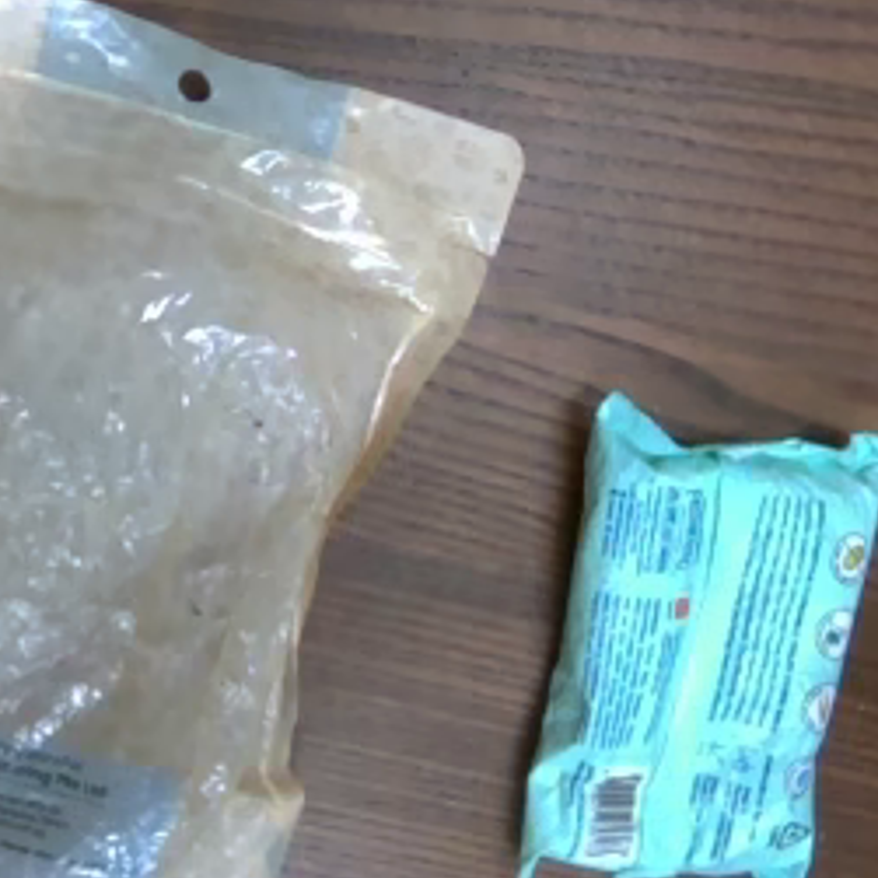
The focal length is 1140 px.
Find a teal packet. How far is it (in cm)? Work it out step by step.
Pixel: (729, 526)
Endpoints: (663, 876), (742, 446)
Apparent size = √((742 - 663)² + (876 - 446)²) = 437 px
Actual size ≈ 11.5 cm
Distance from the camera = focal length × actual size / apparent size = 1140 × 11.5 / 437 = 30.0 cm
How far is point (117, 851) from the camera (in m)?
0.256
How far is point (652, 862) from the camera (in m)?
0.294
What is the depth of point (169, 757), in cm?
25.6
